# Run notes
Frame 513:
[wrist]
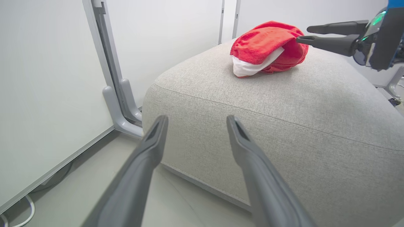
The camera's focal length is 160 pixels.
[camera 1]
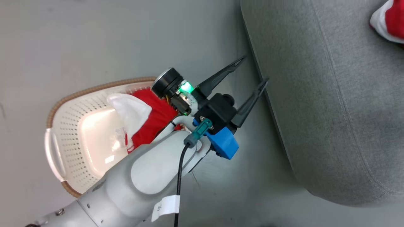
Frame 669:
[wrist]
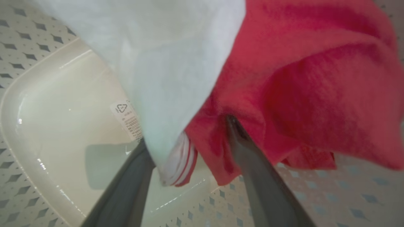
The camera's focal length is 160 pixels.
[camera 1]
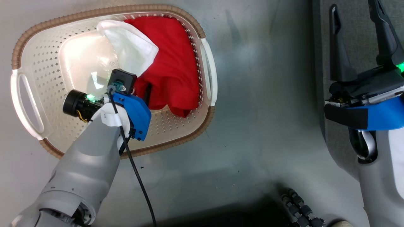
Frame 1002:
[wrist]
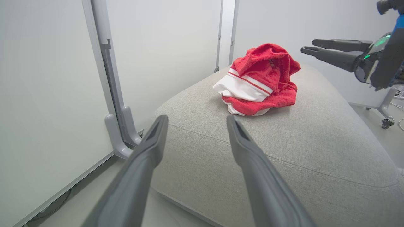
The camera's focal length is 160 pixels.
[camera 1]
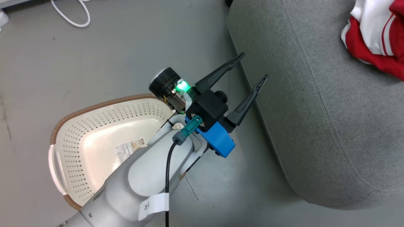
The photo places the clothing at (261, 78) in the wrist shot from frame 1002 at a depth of 32.1 cm.
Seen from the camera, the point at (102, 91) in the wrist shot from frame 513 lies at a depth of 53.3 cm.
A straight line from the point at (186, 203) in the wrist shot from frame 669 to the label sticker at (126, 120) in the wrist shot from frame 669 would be 10.5 cm long.
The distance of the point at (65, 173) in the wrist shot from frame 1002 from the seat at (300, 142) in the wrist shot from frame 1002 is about 66.0 cm.
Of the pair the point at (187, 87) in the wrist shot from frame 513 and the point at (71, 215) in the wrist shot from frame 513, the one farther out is the point at (71, 215) in the wrist shot from frame 513.
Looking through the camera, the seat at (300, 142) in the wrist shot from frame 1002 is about 27.9 cm away.
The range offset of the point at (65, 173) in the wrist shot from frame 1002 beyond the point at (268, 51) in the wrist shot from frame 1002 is 15.7 cm.
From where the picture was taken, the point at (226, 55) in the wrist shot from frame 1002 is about 146.3 cm away.
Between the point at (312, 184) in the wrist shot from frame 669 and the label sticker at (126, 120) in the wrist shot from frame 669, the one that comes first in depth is the point at (312, 184) in the wrist shot from frame 669.
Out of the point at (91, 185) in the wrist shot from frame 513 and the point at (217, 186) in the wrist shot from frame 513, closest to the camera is the point at (217, 186) in the wrist shot from frame 513.
